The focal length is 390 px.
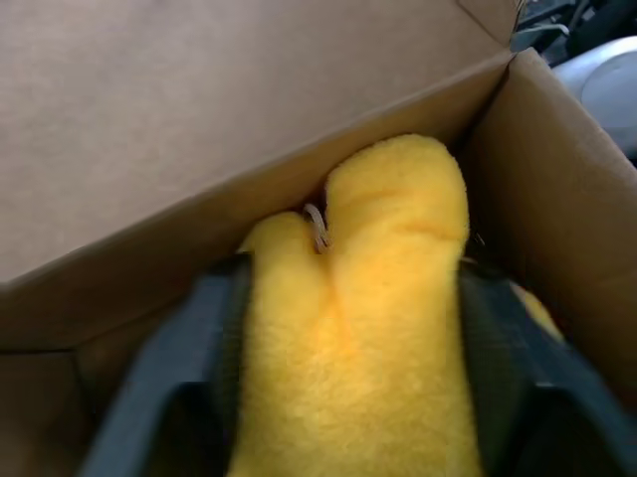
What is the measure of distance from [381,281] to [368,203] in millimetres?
19

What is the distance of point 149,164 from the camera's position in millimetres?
75

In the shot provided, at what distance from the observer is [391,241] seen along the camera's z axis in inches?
3.27

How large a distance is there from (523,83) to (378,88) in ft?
0.098

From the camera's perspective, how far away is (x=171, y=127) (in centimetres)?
7.8

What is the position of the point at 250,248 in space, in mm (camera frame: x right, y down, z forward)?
(-16, 2, 92)

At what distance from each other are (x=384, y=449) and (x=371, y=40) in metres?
0.081

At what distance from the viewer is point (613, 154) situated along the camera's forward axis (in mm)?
71

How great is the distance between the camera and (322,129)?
7.8cm

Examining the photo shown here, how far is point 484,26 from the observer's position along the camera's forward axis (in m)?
0.079

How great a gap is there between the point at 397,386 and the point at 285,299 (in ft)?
0.091

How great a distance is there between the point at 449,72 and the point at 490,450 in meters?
0.072

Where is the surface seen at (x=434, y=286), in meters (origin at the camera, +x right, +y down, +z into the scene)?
(0.024, 0.010, 0.080)

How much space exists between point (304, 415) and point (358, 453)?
12 mm

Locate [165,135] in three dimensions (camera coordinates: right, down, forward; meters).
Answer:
(-0.030, -0.021, 0.077)

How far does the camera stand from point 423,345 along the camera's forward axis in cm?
7.5

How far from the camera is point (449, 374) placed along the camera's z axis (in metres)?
0.075

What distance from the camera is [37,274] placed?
0.228ft
